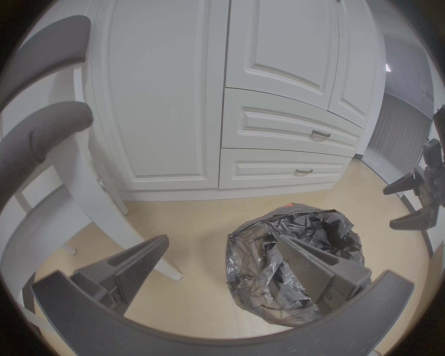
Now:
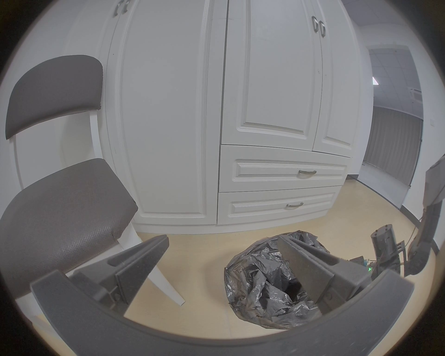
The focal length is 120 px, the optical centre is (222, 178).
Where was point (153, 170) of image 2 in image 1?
[143, 122]
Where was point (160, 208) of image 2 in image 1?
[153, 169]
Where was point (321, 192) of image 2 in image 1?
[331, 161]
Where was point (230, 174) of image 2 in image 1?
[235, 126]
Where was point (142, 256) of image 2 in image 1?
on the gripper
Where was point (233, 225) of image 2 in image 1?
[236, 190]
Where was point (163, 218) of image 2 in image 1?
[157, 181]
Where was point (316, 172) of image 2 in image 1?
[329, 135]
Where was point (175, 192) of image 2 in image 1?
[170, 148]
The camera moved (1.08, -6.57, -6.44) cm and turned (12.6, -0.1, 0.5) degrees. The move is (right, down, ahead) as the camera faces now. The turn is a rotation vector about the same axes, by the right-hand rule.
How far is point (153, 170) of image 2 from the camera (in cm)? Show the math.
In image 1: (143, 122)
Lens distortion: too large to triangulate
Depth by eye ≈ 39.0 cm
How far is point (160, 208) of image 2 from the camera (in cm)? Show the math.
In image 1: (153, 169)
Lens distortion: too large to triangulate
Depth by eye ≈ 46.5 cm
